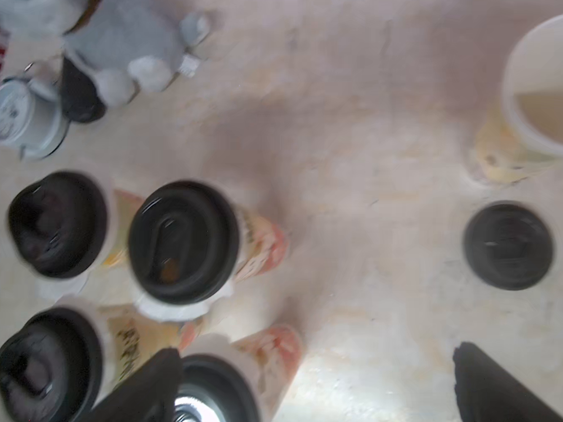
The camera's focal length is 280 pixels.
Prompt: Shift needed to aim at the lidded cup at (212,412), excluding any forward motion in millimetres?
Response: Left: 67 millimeters, down: 105 millimeters.

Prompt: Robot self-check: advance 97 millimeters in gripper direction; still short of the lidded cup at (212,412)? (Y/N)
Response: N.

